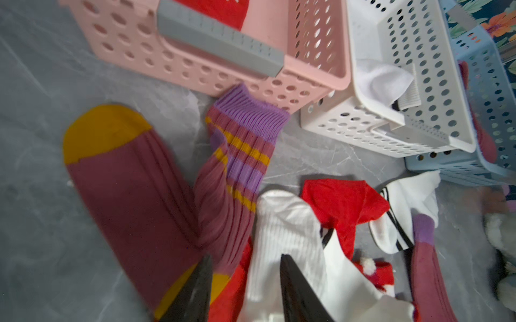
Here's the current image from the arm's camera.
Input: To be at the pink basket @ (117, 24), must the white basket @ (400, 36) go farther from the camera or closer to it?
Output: closer
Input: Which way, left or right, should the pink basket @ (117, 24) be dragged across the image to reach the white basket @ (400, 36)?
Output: right
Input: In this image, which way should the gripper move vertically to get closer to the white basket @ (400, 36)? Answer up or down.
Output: up
